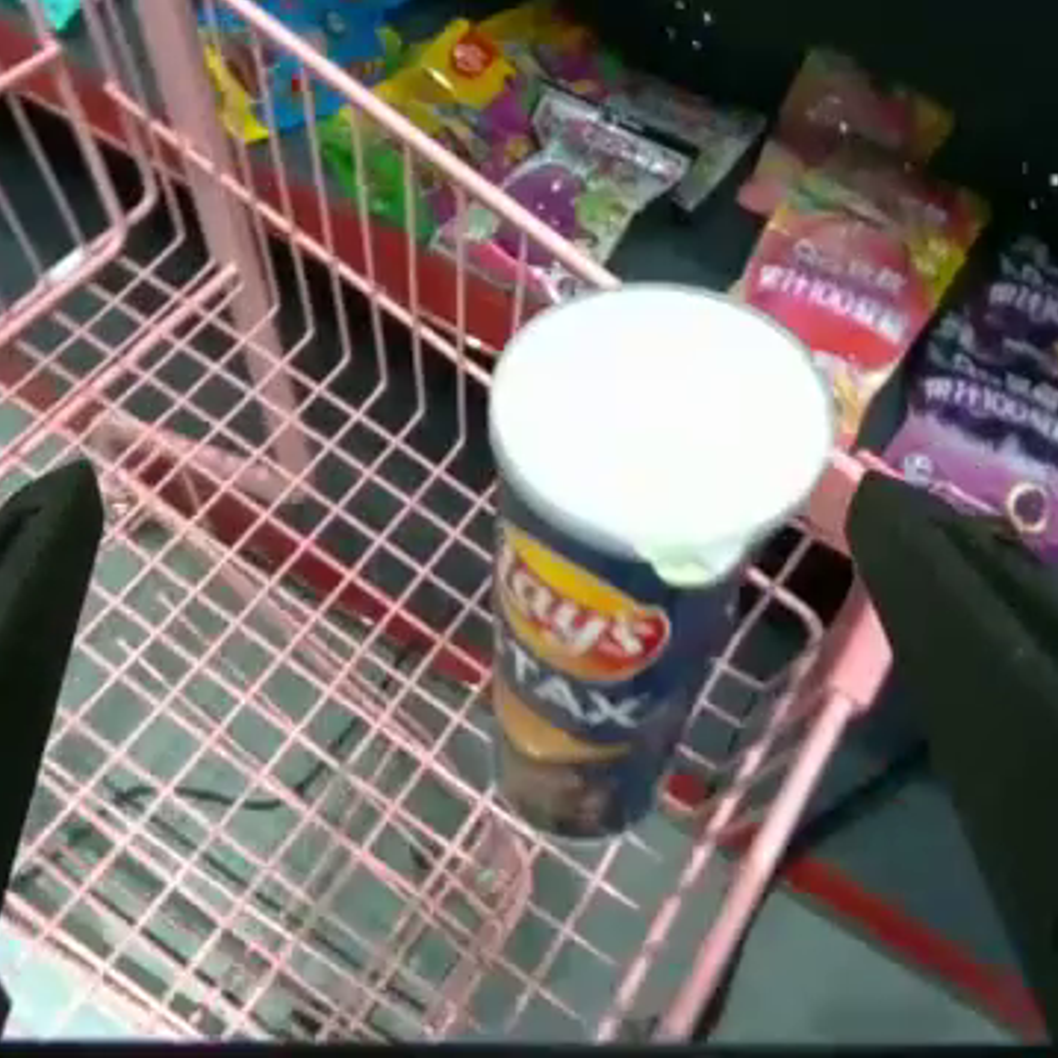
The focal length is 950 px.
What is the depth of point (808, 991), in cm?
86.3
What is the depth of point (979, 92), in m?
0.625
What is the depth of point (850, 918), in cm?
86.1
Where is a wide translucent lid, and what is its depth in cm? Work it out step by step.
Position in the image: (661, 425)
Edge pixels: (520, 330), (796, 505)
Apparent size = √((796 - 520)² + (505 - 330)²) = 327 px
Physical size ≈ 6.6 cm
Depth = focal length × physical size / apparent size = 950 × 6.6 / 327 = 19.2 cm
